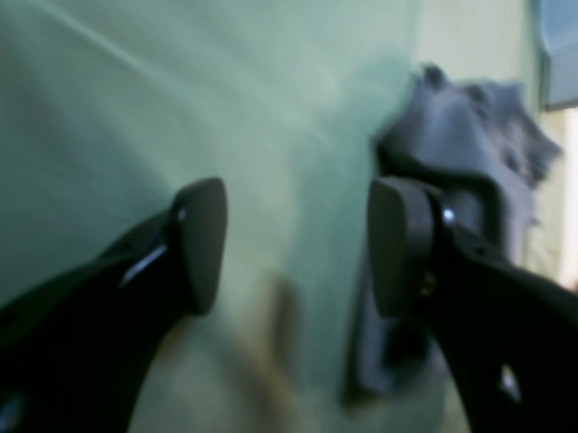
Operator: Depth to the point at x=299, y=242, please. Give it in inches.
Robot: ~6.6 inches
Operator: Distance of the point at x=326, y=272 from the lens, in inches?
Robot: ~7.1 inches
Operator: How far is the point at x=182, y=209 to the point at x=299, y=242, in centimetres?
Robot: ~9.0 centimetres
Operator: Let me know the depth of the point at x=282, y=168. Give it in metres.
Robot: ~0.161 metres
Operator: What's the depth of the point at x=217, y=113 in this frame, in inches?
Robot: ~5.5 inches
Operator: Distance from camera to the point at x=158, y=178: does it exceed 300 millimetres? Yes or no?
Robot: no
